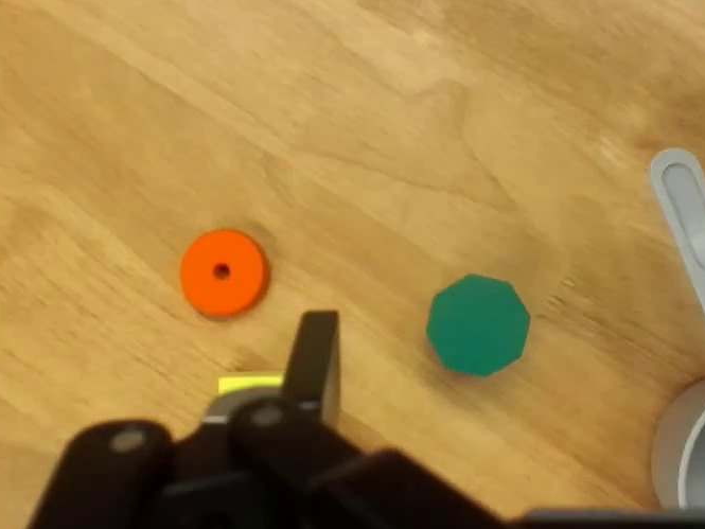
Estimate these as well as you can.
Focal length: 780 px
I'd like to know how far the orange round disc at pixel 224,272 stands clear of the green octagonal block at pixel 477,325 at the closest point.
0.072 m
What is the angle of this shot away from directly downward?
7 deg
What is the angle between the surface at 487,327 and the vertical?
83 deg
